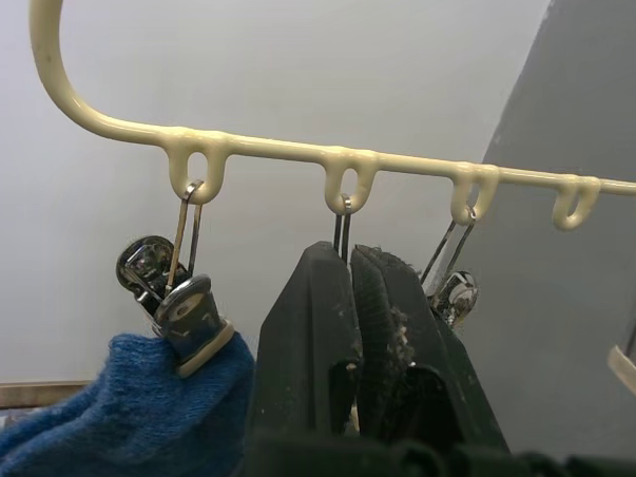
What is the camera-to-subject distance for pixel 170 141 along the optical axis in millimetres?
111

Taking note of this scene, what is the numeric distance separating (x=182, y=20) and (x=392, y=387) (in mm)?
739

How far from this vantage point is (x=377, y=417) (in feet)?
0.223

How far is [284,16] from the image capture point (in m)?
0.690

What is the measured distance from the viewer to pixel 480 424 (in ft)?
0.195

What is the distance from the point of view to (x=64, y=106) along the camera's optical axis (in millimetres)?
104

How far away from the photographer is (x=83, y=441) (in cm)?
12.3

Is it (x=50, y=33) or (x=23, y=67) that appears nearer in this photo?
(x=50, y=33)

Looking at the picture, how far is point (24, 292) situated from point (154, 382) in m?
0.819

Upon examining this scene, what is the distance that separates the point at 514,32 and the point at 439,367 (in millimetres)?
937

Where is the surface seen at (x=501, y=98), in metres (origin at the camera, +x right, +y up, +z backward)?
(0.384, 0.293, -0.862)

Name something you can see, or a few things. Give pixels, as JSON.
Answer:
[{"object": "fuzzy blue sock", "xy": [132, 415]}]

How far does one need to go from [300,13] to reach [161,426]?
28.38 inches

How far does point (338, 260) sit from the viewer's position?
0.278 ft

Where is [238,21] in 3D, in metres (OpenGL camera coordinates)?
(-0.132, 0.360, -0.678)

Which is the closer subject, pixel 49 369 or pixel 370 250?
pixel 370 250

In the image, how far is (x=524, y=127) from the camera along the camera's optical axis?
0.844 m

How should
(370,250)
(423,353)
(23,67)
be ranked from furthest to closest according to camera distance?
(23,67) → (370,250) → (423,353)
